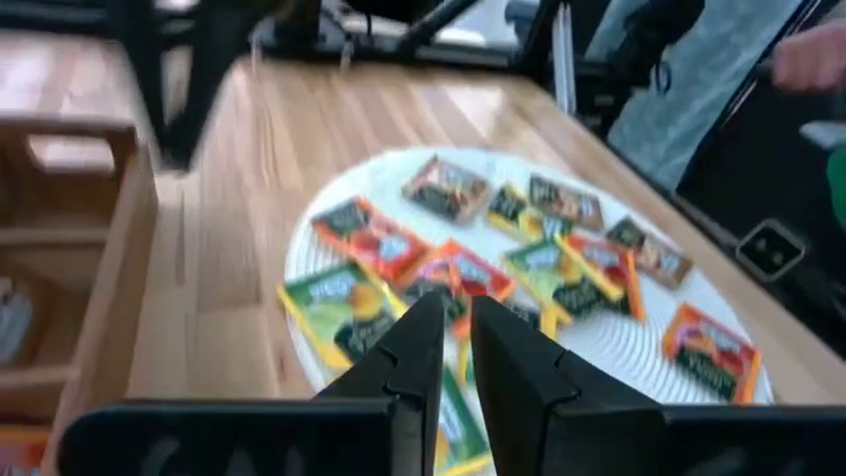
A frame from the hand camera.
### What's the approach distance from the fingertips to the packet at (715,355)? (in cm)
18 centimetres

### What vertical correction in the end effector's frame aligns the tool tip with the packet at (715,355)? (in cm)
14 centimetres down

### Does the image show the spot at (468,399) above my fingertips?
no

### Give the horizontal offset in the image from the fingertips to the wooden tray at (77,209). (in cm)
23 centimetres to the left

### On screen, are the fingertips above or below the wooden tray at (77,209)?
below

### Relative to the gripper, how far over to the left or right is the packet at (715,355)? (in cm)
21 centimetres to the right

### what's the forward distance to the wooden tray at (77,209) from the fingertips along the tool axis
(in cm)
16 centimetres

